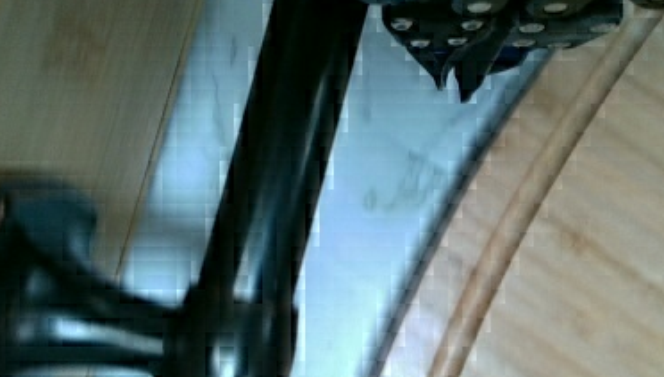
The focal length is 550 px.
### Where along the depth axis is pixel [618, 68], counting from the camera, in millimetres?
200

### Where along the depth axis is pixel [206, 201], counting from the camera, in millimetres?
210

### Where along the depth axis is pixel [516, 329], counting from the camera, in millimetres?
197

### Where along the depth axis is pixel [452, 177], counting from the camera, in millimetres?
211

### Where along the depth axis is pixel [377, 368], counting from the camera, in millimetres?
201

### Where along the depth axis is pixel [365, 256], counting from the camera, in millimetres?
209

